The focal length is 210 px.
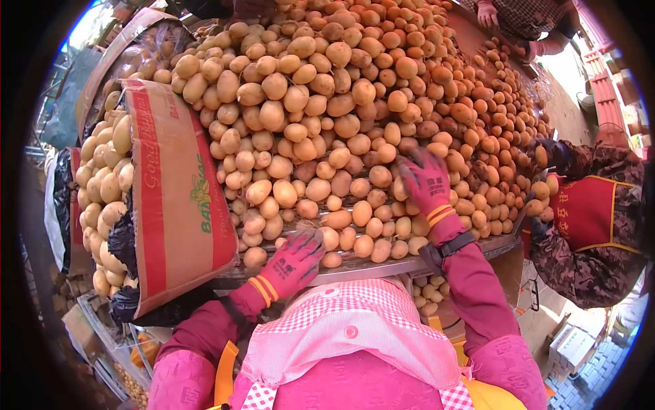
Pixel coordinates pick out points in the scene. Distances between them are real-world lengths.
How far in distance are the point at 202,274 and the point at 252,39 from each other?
1.499 feet

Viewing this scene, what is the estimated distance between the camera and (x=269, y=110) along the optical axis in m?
0.318

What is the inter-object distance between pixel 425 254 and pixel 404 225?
0.093m

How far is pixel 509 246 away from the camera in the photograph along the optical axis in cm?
45.6

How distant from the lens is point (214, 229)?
1.052ft

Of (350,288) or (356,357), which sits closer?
(356,357)

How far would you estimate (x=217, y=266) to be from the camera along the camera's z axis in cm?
33.1

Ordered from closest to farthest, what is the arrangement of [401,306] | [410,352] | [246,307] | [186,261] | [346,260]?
[410,352], [186,261], [246,307], [401,306], [346,260]

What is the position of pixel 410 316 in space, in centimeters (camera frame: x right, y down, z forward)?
(13.1, 19.6, 33.5)

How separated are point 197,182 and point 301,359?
29.9cm

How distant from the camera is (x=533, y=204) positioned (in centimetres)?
33.3

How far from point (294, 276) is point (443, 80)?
530mm

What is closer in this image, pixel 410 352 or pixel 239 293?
pixel 410 352

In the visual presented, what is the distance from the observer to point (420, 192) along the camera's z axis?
373mm

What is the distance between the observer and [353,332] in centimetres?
21.3

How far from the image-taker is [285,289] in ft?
1.222

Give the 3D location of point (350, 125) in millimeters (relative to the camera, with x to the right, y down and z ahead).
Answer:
(22, -168, 394)

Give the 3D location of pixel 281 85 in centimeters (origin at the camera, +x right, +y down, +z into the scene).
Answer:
(-9.5, -20.4, 29.2)

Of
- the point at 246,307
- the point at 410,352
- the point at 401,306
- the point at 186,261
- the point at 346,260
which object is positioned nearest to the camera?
the point at 410,352

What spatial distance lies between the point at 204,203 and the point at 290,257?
19.2 centimetres

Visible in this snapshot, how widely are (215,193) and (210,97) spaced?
0.615 feet

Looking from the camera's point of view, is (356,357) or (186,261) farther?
(186,261)

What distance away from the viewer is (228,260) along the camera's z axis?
1.225 feet
